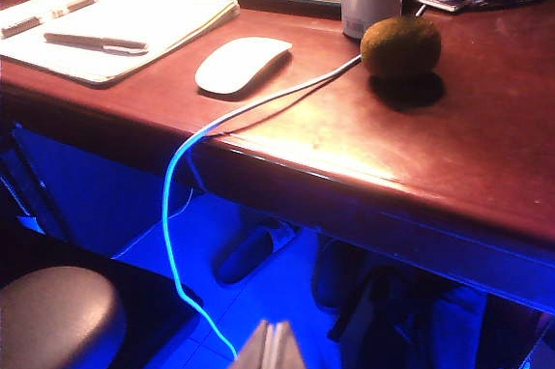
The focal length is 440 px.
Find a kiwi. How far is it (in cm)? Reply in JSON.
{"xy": [400, 45], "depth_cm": 36.5}
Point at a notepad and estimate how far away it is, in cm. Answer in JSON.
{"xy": [158, 18], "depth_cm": 52.5}
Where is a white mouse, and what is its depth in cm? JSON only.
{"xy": [233, 65], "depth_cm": 41.6}
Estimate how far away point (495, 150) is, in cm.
30.9
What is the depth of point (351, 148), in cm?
32.0
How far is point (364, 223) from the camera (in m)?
0.30
